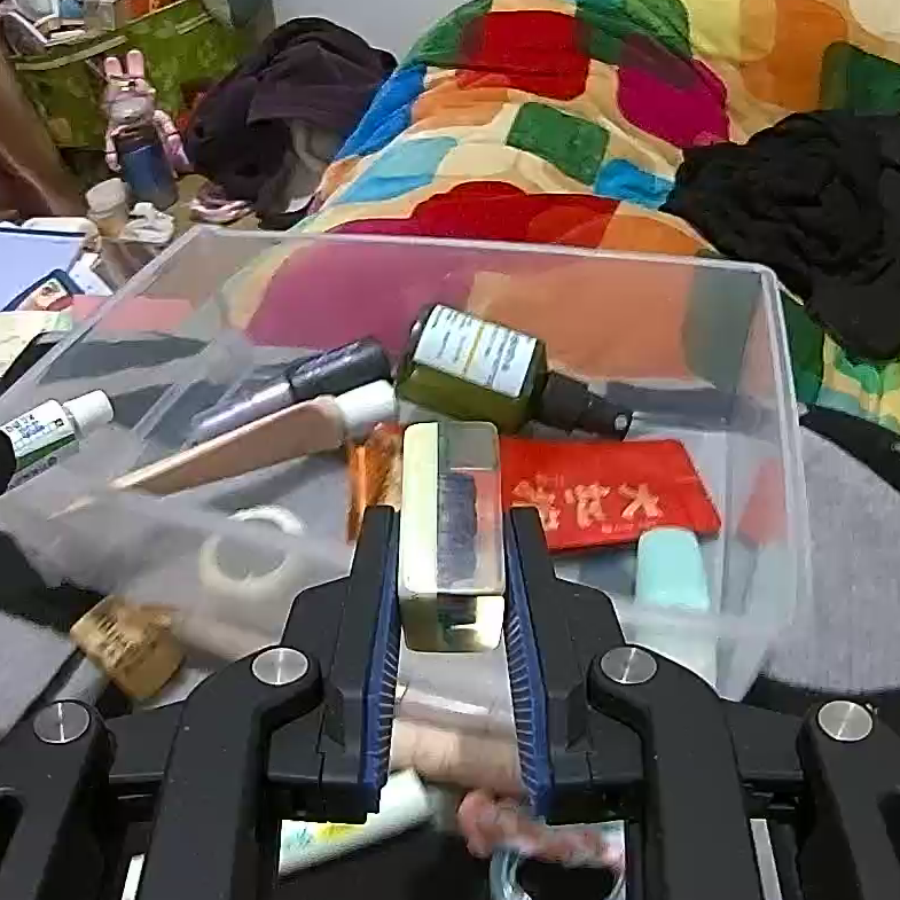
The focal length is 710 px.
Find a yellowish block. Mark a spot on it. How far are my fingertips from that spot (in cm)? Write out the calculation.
Where the fingertips would meet: pixel (445, 550), depth ~ 12.9 cm
Yellowish block: pixel (451, 537), depth ~ 11.3 cm
Ahead = object depth - fingertip depth = 11.3 - 12.9 = -1.6 cm
Right of the fingertips ~ 0.1 cm
Down from the fingertips ~ -0.7 cm
Total distance = sqrt(ahead**2 + right**2 + down**2) = sqrt((-1.6)**2 + 0.1**2 + (-0.7)**2) = 1.7 cm
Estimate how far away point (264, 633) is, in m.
0.20
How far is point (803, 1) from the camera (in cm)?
68.0
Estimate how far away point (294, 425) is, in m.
0.27
